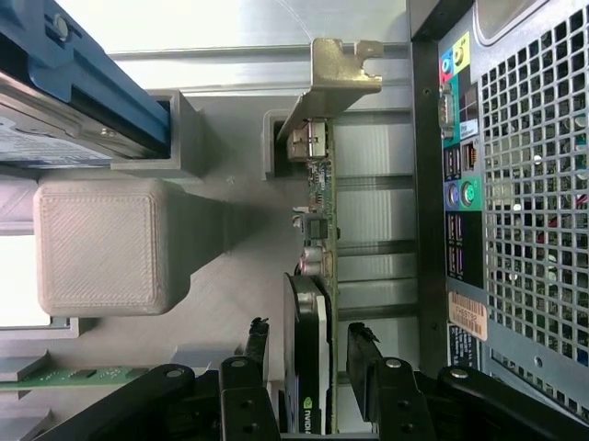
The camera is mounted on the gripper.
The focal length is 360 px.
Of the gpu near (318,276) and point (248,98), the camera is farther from point (248,98).
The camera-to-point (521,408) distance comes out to 8 cm.
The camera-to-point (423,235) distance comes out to 21 cm.
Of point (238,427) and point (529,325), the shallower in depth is point (238,427).
